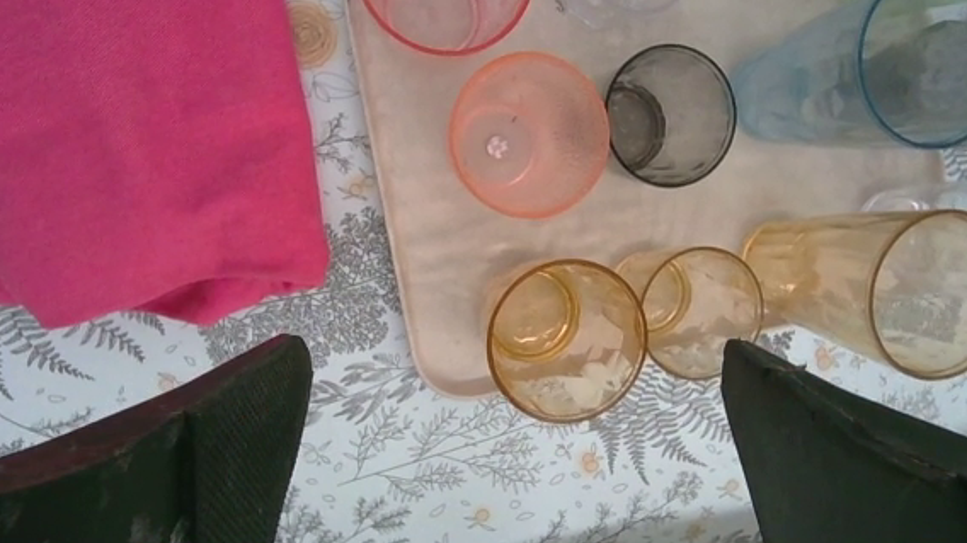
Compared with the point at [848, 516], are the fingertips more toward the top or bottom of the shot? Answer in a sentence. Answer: The fingertips are nearer the top of the shot than the point at [848, 516].
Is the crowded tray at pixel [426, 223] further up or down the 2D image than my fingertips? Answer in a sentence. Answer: The crowded tray at pixel [426, 223] is further up in the 2D image.
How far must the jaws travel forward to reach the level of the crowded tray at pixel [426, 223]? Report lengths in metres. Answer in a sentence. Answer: Looking down the gripper's axis, the fingertips are behind the crowded tray at pixel [426, 223] by 0.198 meters.
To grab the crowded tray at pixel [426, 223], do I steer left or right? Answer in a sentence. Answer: To grasp the crowded tray at pixel [426, 223], the jaws have to slide left.
